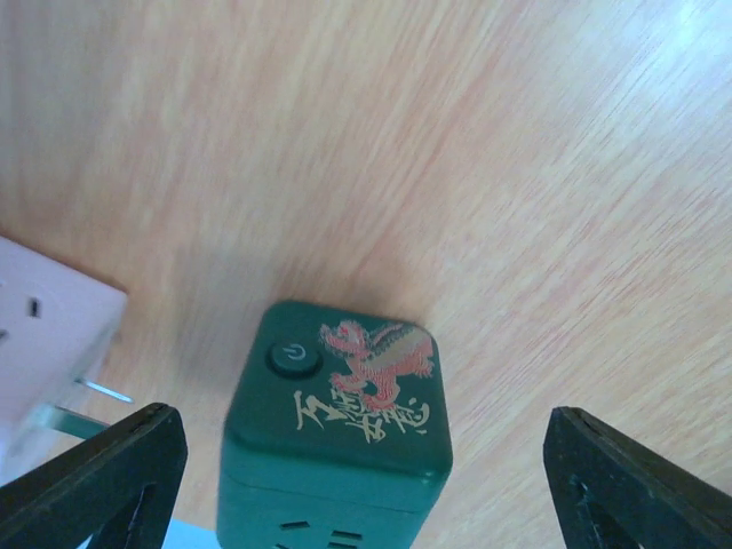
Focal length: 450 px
Between the green cube socket @ column 337, row 424 and the white adapter @ column 46, row 344, which has the larger pixel column number, counting from the image's left edge: the white adapter @ column 46, row 344 or the green cube socket @ column 337, row 424? Answer: the green cube socket
If the robot exchanged the positions of the green cube socket @ column 337, row 424 and the white adapter @ column 46, row 344, would the green cube socket @ column 337, row 424 appear on the right or left of the white adapter @ column 46, row 344? Answer: left
